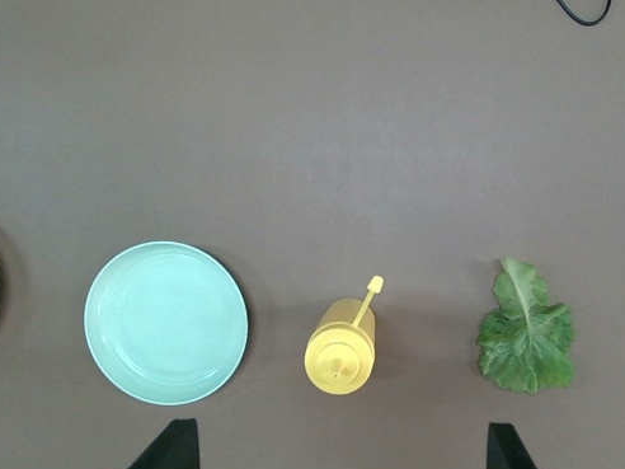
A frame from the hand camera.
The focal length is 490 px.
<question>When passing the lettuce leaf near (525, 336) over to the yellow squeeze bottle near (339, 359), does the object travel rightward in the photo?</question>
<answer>no</answer>
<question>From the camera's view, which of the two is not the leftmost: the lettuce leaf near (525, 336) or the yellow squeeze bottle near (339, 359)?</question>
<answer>the lettuce leaf</answer>
